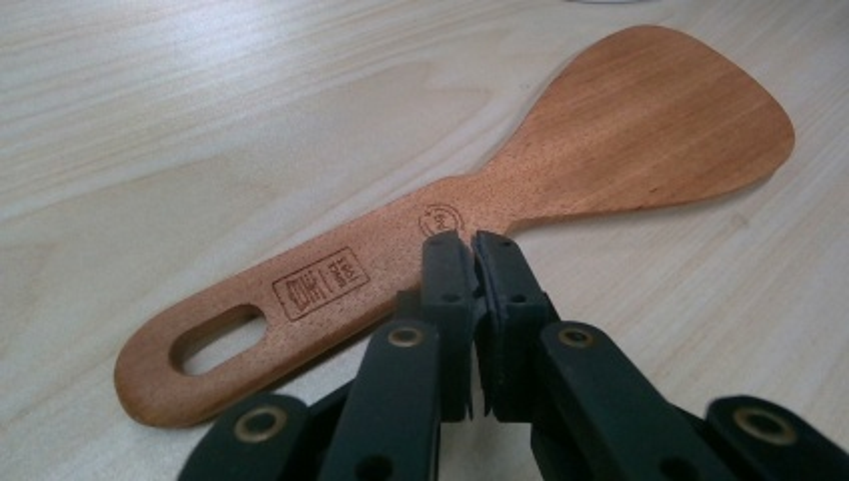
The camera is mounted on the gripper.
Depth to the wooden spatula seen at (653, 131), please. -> 5.7 in
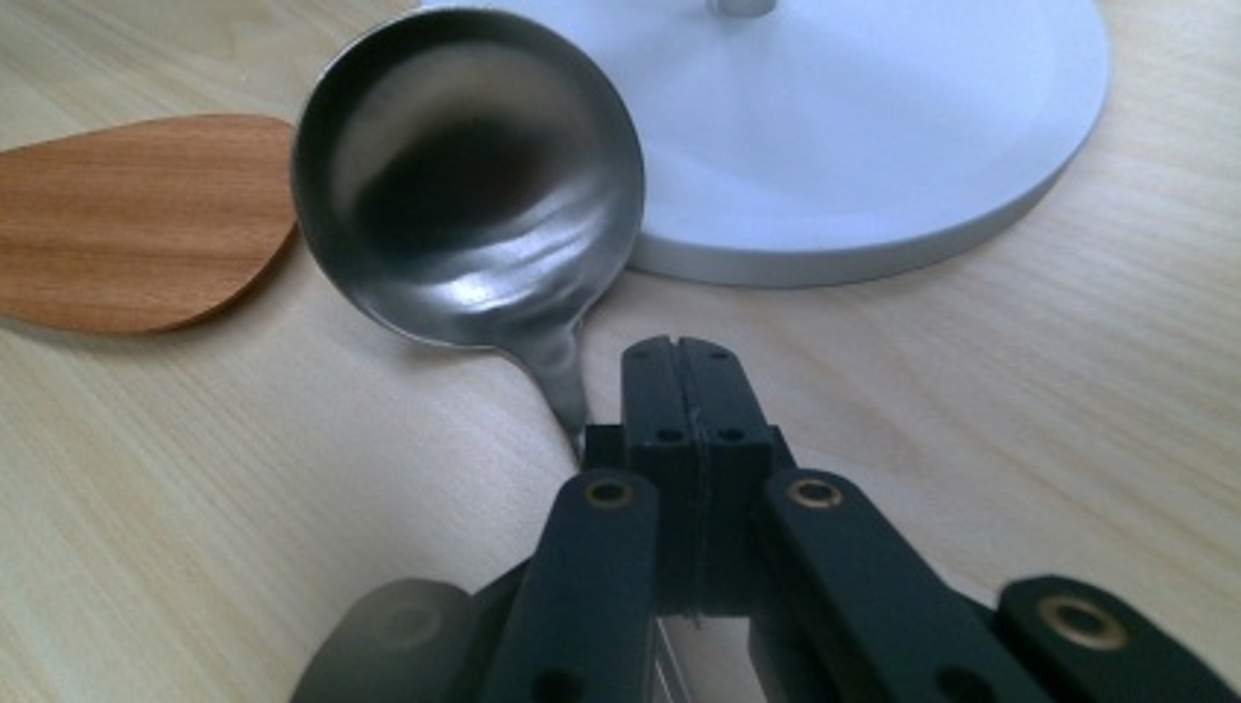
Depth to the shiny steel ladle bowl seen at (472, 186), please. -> 5.2 in
